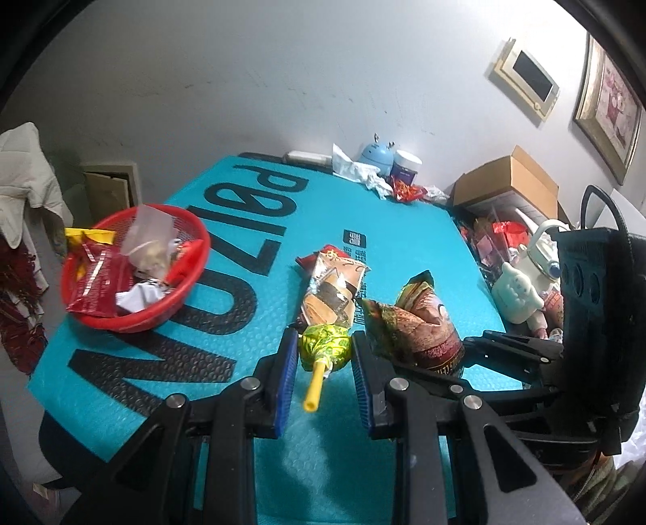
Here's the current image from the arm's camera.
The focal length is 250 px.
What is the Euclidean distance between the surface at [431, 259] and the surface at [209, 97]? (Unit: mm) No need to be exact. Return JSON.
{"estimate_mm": 685}
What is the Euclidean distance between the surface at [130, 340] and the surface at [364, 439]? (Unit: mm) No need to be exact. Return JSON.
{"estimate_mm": 241}
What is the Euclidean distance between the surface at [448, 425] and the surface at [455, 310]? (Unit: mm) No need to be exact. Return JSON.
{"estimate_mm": 301}
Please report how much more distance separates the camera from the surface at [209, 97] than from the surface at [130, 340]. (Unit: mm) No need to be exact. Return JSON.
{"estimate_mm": 315}
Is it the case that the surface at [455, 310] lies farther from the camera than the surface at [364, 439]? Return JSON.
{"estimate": true}
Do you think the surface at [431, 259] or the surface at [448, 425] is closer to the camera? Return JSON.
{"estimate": "surface at [448, 425]"}
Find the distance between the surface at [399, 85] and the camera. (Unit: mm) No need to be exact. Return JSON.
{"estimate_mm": 458}
